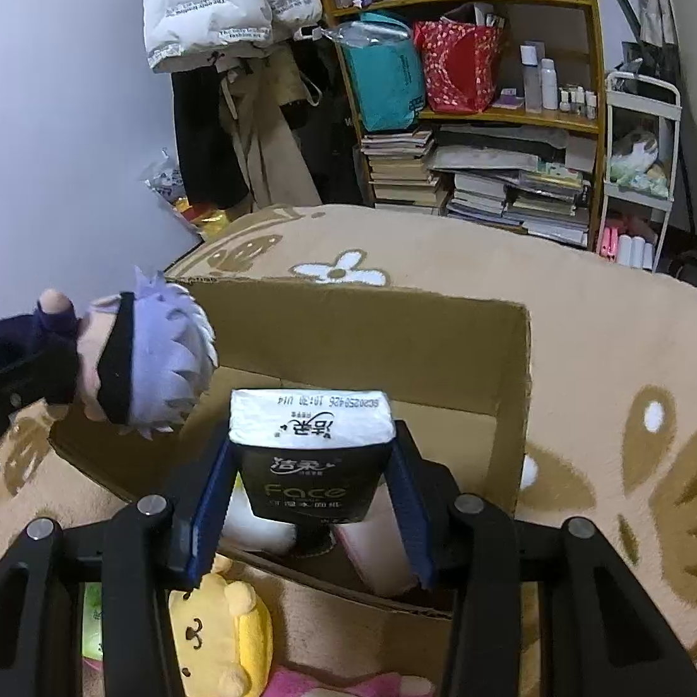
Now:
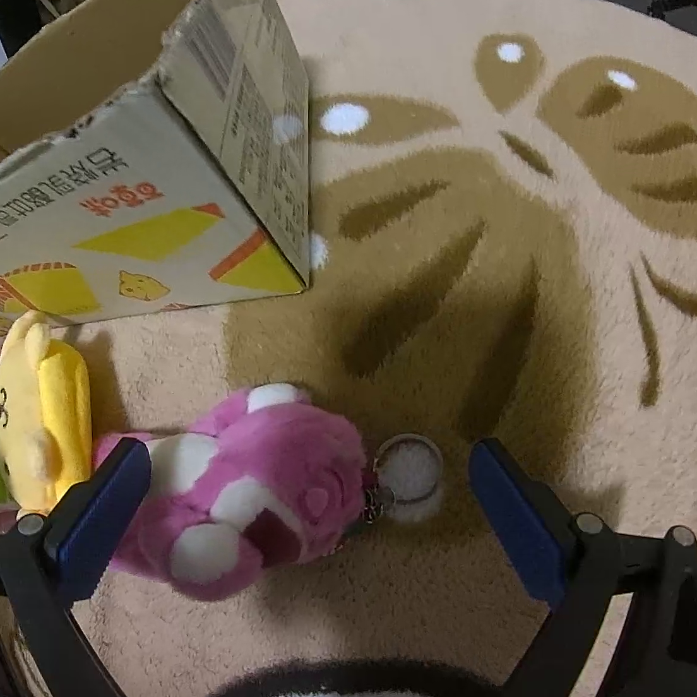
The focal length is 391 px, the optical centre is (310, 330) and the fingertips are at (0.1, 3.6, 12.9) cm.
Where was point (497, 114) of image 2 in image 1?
[623, 496]
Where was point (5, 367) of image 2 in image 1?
[202, 602]
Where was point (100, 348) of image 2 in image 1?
[271, 591]
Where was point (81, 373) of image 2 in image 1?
[269, 627]
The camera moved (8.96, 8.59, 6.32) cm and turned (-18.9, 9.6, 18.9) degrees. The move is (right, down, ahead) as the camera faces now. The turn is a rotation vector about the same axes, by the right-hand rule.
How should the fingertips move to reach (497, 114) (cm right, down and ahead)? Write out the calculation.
Same point in image 1: (623, 496)
Lens distortion: too large to triangulate
Depth by eye ≈ 15.9 cm
Right of the camera ≈ 9.5 cm
Down from the camera ≈ -10.9 cm
Offset = (right, down, depth) - fingertips = (9.5, -10.9, 15.9) - (0.1, 3.6, 12.9) = (9.4, -14.5, 3.0) cm
Between the fingers? no
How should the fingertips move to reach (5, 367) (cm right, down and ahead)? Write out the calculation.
Same point in image 1: (202, 602)
Lens distortion: too large to triangulate
Depth by eye ≈ 13.7 cm
Right of the camera ≈ -13.8 cm
Down from the camera ≈ 1.7 cm
Offset = (right, down, depth) - fingertips = (-13.8, 1.7, 13.7) - (0.1, 3.6, 12.9) = (-13.9, -1.9, 0.8) cm
Between the fingers? no
